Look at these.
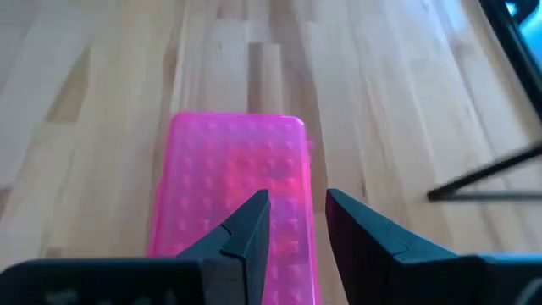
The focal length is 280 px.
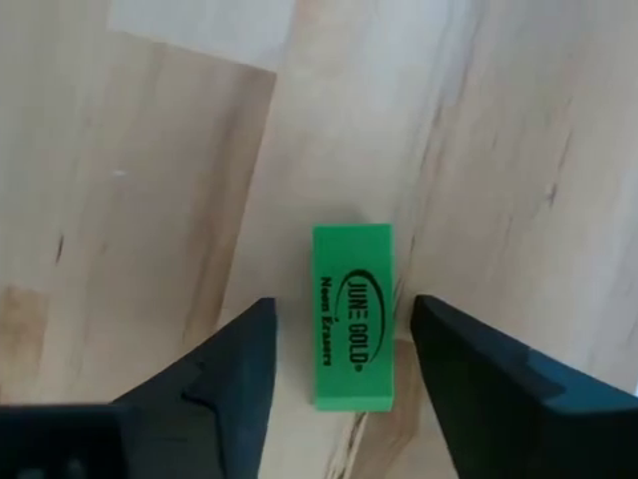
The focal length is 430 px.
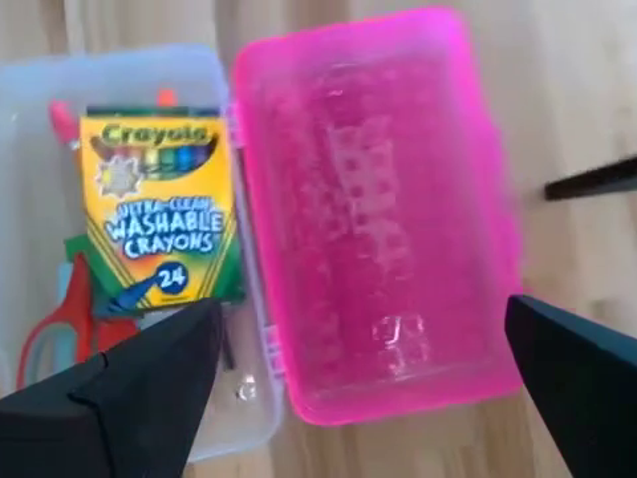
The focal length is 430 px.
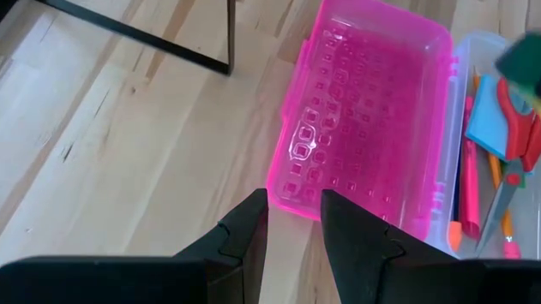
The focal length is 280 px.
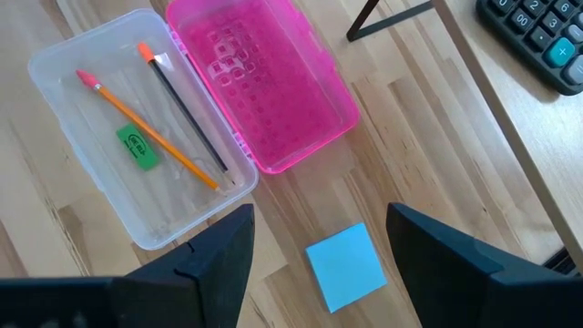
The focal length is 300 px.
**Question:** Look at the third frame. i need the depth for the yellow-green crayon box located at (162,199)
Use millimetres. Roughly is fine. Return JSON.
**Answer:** {"value_mm": 212}

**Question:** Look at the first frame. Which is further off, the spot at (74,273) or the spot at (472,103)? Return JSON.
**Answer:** {"value": "spot at (472,103)"}

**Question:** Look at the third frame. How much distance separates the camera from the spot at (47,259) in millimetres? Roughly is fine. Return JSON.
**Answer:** {"value_mm": 246}

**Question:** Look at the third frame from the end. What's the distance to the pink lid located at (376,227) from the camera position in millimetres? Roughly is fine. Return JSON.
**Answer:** {"value_mm": 270}

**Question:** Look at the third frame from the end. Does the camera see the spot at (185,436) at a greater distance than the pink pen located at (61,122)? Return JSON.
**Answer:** {"value": false}

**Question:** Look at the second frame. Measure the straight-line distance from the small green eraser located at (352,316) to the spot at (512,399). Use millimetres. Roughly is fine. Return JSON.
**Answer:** {"value_mm": 38}

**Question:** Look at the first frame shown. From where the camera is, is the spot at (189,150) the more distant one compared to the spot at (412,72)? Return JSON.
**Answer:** {"value": false}

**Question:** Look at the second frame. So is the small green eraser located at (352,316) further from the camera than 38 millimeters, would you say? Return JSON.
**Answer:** {"value": true}

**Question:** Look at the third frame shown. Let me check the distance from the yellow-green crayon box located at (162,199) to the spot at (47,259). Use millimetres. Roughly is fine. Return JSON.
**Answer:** {"value_mm": 91}

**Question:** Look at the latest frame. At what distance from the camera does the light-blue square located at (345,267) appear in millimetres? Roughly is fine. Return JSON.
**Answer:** {"value_mm": 344}

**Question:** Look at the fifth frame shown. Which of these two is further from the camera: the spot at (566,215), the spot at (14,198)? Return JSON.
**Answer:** {"value": "spot at (14,198)"}

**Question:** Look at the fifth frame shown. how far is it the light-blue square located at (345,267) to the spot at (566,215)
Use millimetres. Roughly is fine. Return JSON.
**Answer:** {"value_mm": 209}

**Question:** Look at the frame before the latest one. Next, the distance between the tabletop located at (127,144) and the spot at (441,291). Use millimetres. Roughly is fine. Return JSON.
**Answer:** {"value_mm": 241}

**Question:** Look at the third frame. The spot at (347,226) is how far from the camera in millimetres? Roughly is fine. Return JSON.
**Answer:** {"value_mm": 267}

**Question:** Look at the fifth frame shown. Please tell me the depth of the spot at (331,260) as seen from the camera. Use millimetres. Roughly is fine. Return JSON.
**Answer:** {"value_mm": 341}

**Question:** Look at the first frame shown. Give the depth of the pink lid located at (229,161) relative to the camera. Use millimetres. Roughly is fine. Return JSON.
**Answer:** {"value_mm": 230}

